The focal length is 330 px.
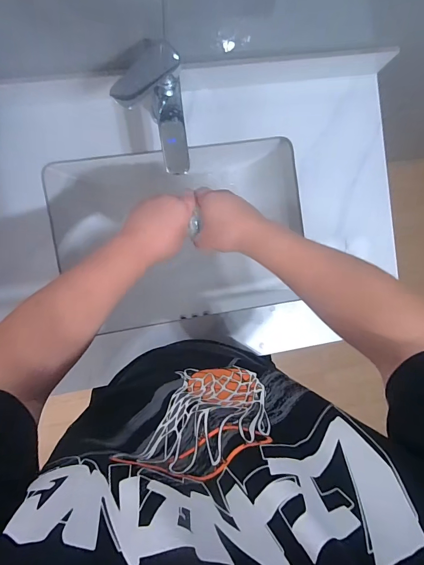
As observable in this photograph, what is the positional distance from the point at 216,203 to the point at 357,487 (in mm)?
344

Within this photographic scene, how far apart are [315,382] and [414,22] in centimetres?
203.8

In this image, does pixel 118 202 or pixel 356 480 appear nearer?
pixel 356 480

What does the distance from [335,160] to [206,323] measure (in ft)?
1.264

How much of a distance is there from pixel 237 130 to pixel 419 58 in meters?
1.985

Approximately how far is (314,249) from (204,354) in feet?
0.701

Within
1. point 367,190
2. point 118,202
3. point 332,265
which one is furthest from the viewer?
point 118,202

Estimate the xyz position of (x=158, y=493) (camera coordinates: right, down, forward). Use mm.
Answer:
(-37, 145, 228)

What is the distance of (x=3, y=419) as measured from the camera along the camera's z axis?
0.282 metres

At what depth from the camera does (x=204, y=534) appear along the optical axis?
0.205 m

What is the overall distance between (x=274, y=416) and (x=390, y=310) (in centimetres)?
15.2

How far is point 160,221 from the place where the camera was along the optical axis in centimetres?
42.6

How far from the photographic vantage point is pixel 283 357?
1.518m

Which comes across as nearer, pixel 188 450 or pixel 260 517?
pixel 260 517

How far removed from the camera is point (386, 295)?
0.326 meters

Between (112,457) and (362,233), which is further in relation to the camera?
(362,233)

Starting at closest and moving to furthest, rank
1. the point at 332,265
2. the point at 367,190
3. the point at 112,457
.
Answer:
the point at 112,457, the point at 332,265, the point at 367,190

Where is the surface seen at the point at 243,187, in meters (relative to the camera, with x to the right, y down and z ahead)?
(0.066, -0.202, 0.709)

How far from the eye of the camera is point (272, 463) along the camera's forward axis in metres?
0.241

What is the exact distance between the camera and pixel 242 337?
60.4cm

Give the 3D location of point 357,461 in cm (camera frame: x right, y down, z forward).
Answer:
(10.6, 13.0, 24.1)

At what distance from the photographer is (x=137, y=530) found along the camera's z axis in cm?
20.3

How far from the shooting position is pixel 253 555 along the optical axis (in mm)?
197
